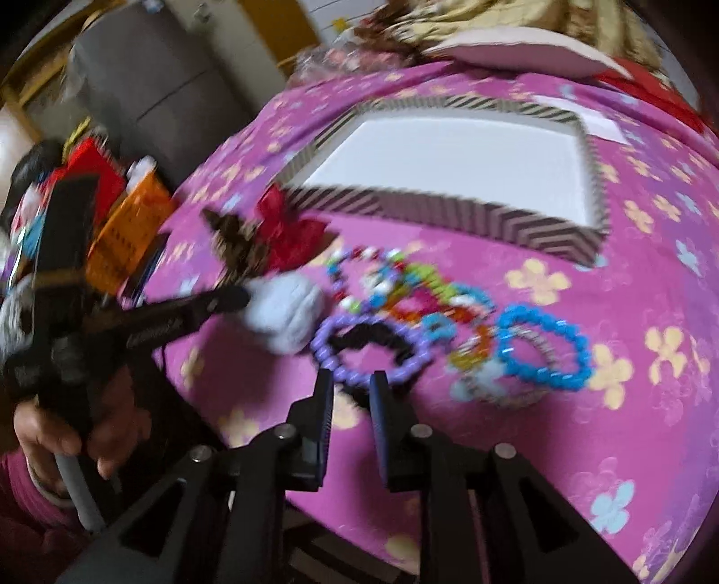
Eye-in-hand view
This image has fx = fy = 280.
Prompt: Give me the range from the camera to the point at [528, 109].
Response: ~216 millimeters

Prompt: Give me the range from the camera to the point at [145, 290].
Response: ~385 millimeters

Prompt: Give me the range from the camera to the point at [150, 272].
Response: ~407 millimeters

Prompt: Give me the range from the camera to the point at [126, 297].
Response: ~396 millimeters

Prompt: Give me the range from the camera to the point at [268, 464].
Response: ~63 millimeters

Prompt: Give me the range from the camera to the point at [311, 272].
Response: ~239 millimeters

